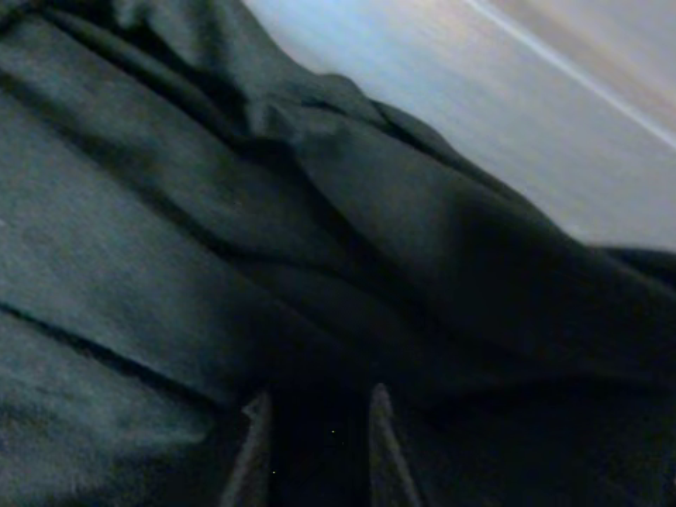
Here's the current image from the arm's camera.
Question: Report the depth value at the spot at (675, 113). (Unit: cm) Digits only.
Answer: 15.5

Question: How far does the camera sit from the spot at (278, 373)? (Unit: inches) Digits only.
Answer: 4.8

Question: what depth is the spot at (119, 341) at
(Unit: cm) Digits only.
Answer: 11.7

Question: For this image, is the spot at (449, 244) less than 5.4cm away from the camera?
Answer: no

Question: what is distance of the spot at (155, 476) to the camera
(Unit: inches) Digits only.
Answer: 4.6

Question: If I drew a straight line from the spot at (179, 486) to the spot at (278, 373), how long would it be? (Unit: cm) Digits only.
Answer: 6.5

